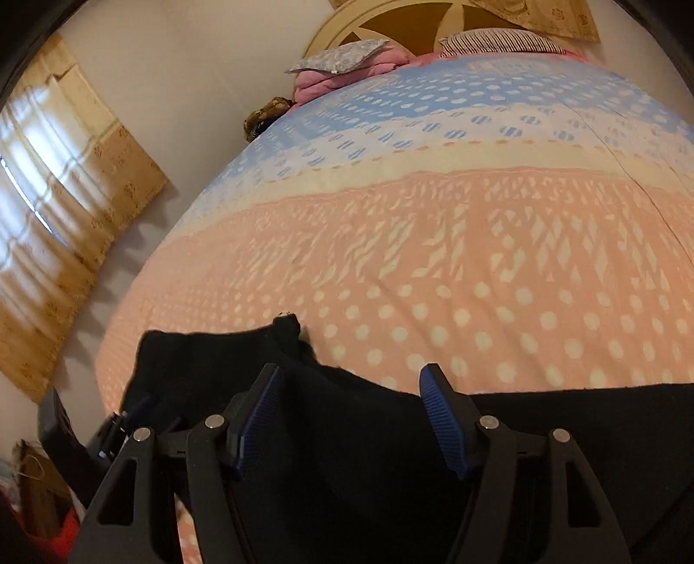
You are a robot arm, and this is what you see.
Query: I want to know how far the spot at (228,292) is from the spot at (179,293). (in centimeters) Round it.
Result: 14
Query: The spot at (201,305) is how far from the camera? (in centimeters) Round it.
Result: 28
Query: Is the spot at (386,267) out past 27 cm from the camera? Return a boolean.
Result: False
